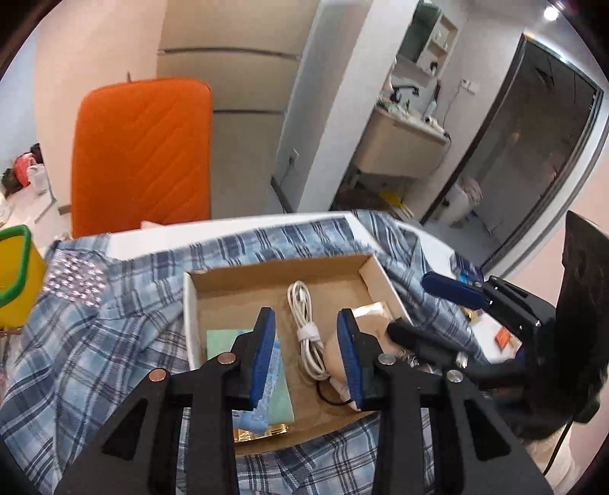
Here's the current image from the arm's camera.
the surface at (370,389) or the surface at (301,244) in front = The surface at (370,389)
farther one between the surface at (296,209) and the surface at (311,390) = The surface at (296,209)
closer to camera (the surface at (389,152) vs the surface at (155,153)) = The surface at (155,153)
